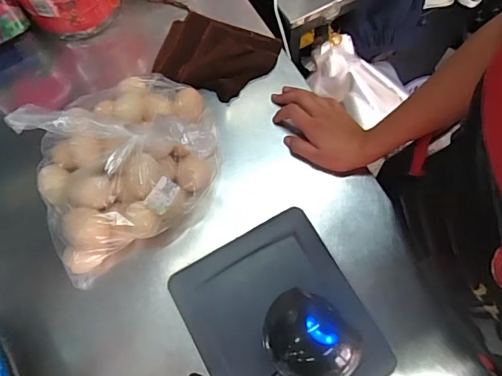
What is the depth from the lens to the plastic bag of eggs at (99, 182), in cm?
57.0
